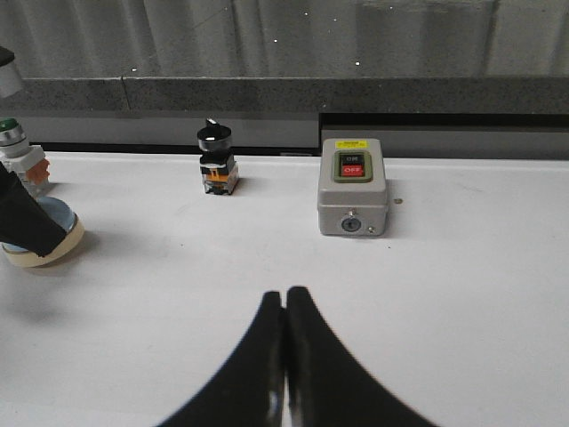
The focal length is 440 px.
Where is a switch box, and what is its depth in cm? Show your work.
Location: (352, 186)
Endpoints: (318, 187), (386, 187)
Size in pixels = 386 − 318 = 68 px
Actual size ≈ 5.6 cm
Distance from the camera = focal length × actual size ÷ size in pixels = 440 × 5.6 ÷ 68 = 36.2 cm
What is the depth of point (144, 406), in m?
0.27
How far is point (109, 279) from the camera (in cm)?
36.2
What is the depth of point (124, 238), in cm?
40.8
